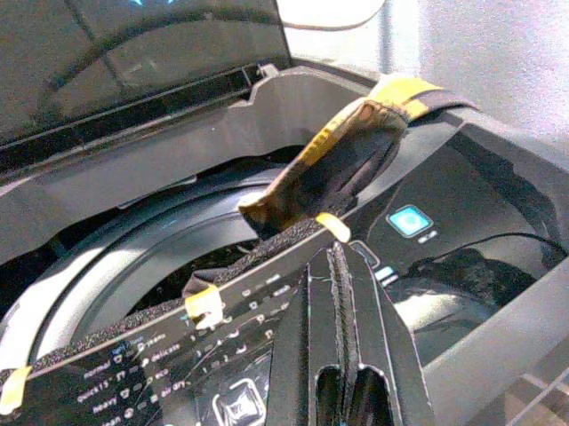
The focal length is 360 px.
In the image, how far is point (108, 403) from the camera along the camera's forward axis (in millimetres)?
129

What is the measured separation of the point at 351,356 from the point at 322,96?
395 millimetres

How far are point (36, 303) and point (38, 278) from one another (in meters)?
0.04

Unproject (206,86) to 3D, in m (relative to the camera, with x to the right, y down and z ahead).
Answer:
(-0.092, -0.148, 0.426)

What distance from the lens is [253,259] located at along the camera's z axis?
0.14m

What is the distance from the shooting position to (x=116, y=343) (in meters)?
0.14

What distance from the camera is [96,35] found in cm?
36.4

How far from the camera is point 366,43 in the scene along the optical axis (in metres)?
0.65

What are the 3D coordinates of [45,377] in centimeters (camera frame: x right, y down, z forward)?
(-8.6, 6.0, 13.1)

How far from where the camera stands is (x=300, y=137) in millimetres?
465

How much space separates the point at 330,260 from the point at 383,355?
33mm

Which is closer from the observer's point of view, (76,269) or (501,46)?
(76,269)

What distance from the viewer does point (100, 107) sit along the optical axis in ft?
1.30

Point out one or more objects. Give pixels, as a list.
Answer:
- black control panel [268,356]

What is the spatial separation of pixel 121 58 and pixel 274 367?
40.6cm

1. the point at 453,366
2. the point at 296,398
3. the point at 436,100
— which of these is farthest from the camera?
the point at 436,100

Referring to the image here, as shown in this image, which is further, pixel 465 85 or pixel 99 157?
pixel 465 85

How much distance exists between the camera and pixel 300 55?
46.2 cm
